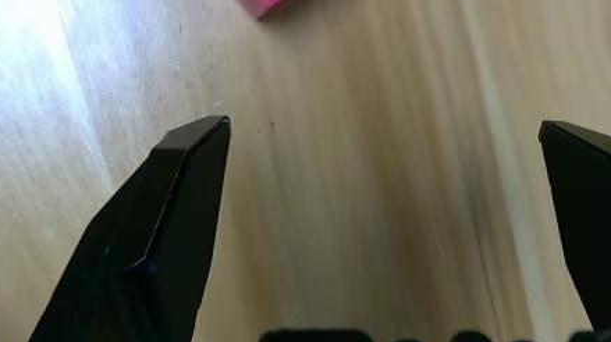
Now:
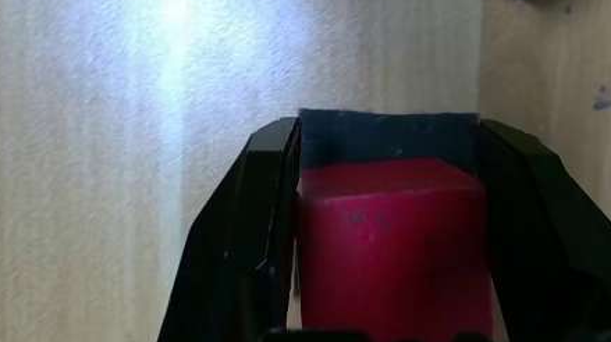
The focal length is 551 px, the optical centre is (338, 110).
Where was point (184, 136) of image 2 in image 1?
out of view
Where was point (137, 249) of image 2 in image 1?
out of view
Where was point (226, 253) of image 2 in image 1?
on the gripper
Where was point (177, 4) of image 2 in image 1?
out of view
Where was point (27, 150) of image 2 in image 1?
out of view
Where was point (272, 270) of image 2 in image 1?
on the gripper
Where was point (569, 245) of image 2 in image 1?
on the gripper
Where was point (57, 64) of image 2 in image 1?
out of view
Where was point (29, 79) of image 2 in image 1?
out of view
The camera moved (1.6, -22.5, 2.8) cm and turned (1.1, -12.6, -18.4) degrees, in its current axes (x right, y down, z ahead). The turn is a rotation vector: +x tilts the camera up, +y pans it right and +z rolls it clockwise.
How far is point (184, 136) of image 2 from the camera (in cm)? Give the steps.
Match in image 1: out of view, so can't triangulate
Depth by eye ≈ 14.9 cm
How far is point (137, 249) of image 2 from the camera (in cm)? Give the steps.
Match in image 1: out of view, so can't triangulate
Depth by eye ≈ 15.1 cm
